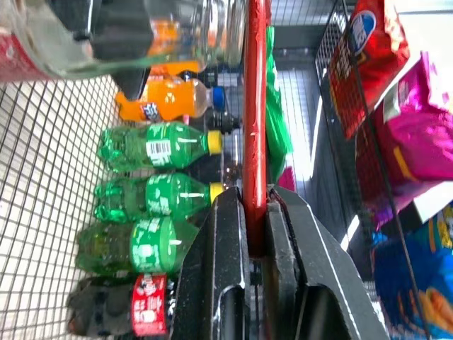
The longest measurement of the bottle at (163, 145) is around 15.9 centimeters.
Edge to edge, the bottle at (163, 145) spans 5.6 centimeters.
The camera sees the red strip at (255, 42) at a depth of 8.8 centimeters.
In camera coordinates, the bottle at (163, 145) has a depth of 34.1 centimeters.
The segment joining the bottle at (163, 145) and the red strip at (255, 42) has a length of 26.7 centimeters.
